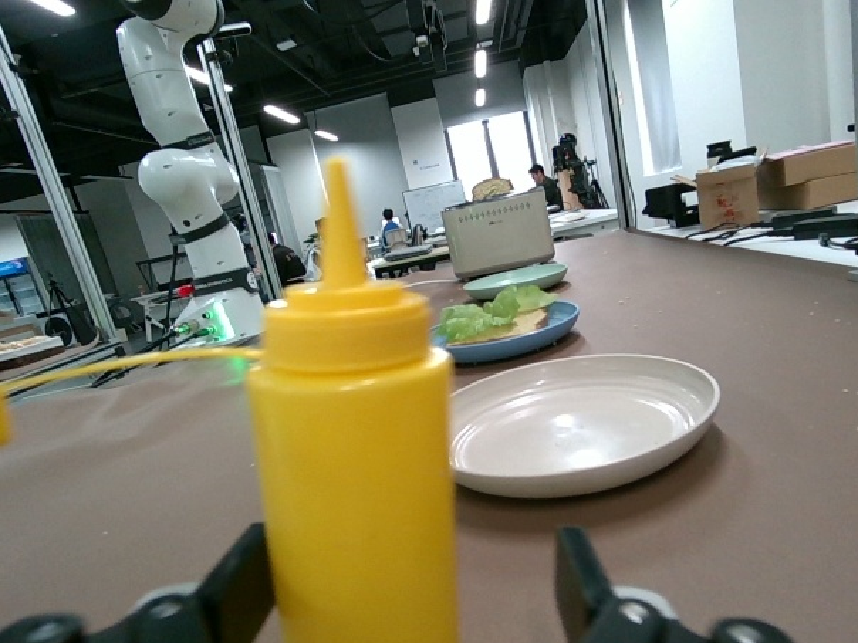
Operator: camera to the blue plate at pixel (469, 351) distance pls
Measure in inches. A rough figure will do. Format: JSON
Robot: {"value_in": 23}
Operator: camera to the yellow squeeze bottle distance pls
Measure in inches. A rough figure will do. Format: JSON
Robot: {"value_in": 4}
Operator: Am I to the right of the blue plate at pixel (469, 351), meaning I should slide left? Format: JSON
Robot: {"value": false}
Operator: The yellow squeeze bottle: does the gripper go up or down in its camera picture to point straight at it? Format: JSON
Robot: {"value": "up"}
